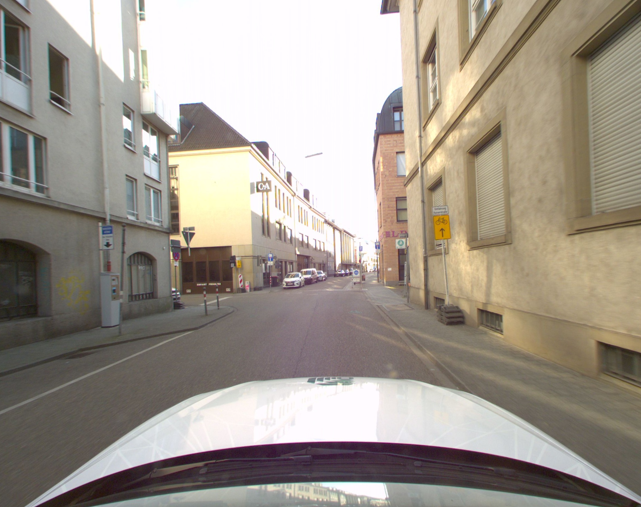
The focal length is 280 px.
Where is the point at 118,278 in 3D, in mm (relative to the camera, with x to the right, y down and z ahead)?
(-6369, 785, 9026)

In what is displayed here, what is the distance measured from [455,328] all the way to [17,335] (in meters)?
10.1

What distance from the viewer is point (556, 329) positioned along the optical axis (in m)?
3.90

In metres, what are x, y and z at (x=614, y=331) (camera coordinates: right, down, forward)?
(3.29, 0.86, 3.05)

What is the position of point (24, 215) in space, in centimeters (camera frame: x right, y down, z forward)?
(-717, -90, 709)

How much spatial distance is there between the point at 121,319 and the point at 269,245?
20030mm

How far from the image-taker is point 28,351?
6.27 meters

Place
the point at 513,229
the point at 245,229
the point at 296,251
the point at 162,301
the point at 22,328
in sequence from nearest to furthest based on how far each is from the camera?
the point at 513,229 < the point at 22,328 < the point at 162,301 < the point at 245,229 < the point at 296,251

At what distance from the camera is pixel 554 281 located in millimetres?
3946

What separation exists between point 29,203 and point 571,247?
1111 centimetres

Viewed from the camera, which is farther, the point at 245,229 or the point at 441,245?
the point at 245,229

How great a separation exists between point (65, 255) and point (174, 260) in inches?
240

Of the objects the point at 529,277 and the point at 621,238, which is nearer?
the point at 621,238

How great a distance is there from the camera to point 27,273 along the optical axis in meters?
8.93

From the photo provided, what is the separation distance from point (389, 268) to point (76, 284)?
19.9 meters

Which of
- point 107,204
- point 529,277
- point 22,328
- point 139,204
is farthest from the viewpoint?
point 139,204

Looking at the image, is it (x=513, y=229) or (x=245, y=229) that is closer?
(x=513, y=229)

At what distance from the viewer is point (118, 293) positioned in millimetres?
7371

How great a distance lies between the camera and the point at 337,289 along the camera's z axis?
22.7 meters

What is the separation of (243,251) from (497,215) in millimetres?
21593

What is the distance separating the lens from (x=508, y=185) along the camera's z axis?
497 cm

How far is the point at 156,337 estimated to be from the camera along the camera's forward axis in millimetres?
7607

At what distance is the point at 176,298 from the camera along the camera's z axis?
15.5 meters
